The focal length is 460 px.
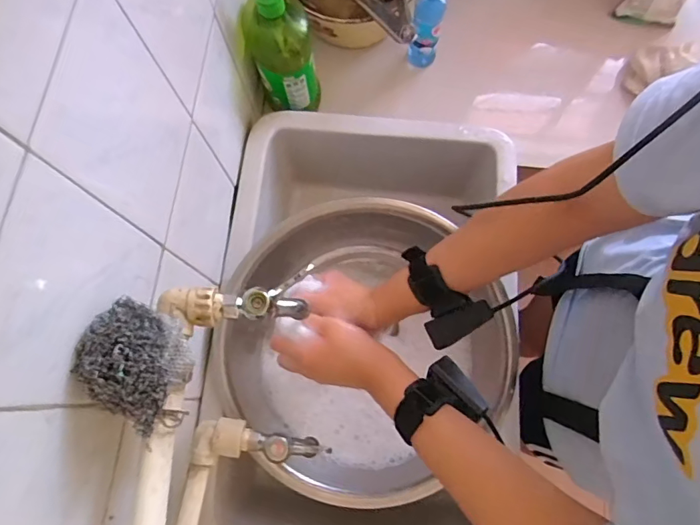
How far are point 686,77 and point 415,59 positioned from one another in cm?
54.5

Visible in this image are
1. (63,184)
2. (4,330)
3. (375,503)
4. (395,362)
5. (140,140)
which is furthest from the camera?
(375,503)

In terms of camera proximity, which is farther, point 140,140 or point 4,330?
point 140,140

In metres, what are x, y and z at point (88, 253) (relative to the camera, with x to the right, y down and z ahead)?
(-0.197, -0.007, 0.350)

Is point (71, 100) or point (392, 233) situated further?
point (392, 233)

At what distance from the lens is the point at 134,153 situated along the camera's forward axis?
39.4cm

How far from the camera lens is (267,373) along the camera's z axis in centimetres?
66.7

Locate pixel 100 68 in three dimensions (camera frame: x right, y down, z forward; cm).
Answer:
(-19.0, -14.8, 34.8)

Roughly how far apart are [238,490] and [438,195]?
57.1cm

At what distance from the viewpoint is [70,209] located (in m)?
0.325

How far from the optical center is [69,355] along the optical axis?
33.9cm

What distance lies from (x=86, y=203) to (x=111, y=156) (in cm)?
4.6

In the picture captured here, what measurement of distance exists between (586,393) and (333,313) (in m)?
0.291

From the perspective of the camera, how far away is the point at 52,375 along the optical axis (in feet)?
1.067

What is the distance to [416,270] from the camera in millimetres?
469

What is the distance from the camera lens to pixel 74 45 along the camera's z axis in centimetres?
31.6

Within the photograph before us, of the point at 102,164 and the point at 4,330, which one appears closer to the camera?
the point at 4,330

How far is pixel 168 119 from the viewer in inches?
17.95

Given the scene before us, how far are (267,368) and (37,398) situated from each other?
1.219 ft

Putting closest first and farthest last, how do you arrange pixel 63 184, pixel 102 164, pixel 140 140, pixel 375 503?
pixel 63 184, pixel 102 164, pixel 140 140, pixel 375 503

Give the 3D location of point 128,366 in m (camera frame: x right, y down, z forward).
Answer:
(-0.159, 0.074, 0.336)

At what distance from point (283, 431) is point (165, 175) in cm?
38.6

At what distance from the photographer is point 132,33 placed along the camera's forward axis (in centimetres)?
37.7
